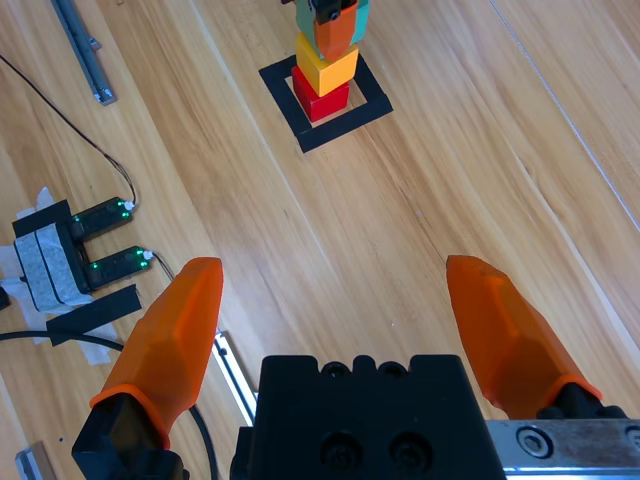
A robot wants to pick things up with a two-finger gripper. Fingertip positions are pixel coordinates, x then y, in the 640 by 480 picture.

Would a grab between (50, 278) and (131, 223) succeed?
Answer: No

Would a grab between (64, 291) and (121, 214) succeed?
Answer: No

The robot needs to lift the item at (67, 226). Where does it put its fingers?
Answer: [[72, 209], [107, 294]]

